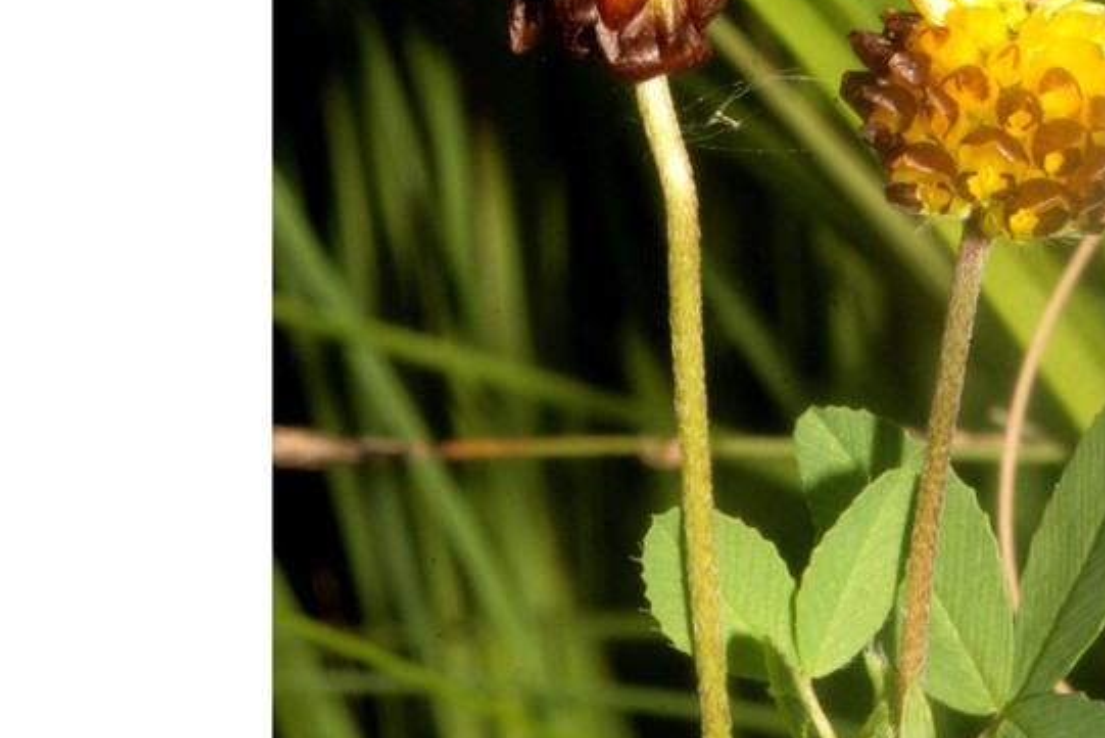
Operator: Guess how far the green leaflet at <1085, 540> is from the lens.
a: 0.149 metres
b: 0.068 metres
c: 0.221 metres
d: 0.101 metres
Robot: a
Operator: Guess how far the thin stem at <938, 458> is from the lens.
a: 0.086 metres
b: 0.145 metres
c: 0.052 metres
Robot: b
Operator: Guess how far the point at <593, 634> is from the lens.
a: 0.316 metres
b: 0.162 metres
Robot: b
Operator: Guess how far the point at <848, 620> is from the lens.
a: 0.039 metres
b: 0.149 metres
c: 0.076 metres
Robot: b
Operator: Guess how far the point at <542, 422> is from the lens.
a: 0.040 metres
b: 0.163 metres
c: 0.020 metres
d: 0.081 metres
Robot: b
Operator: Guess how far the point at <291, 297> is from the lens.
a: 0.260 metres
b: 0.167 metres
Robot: b
